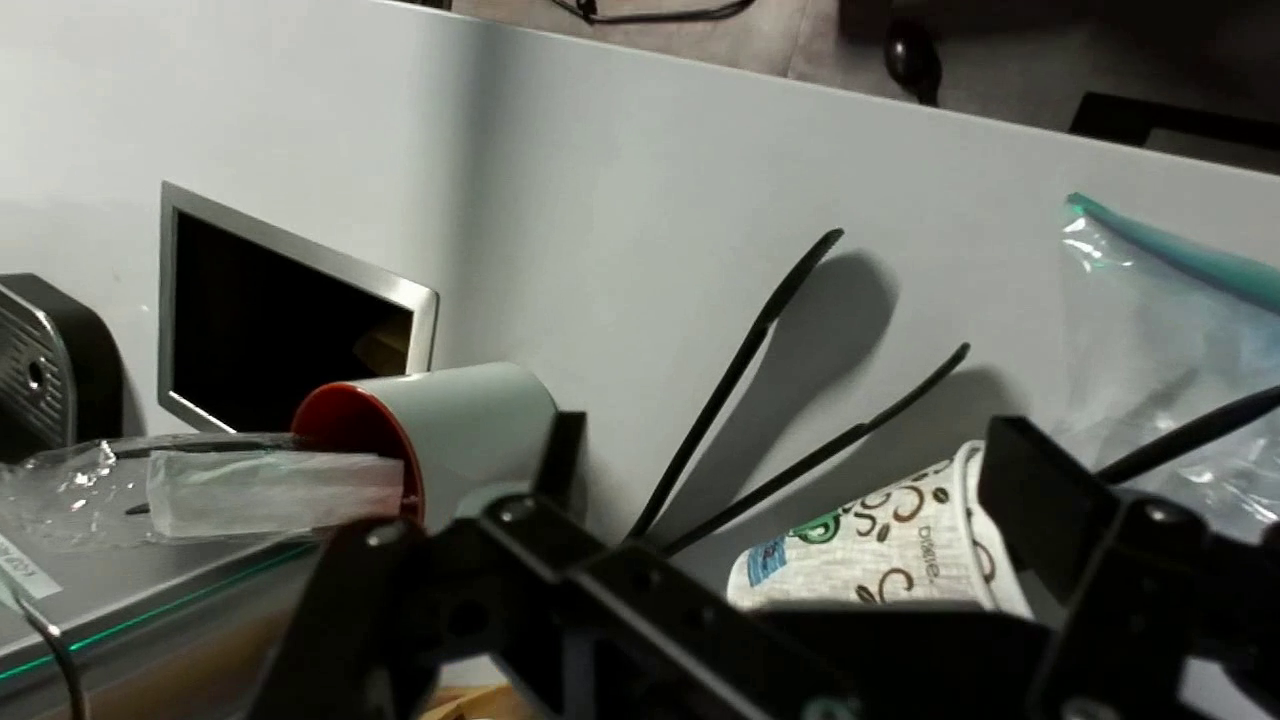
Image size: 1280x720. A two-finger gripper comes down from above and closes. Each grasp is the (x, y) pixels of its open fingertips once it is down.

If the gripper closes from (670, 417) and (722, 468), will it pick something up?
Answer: Yes

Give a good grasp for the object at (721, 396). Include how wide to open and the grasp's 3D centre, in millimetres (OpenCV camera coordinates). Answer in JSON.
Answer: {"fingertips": [[708, 367], [754, 403]], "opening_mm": 29, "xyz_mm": [41, 11, 351]}

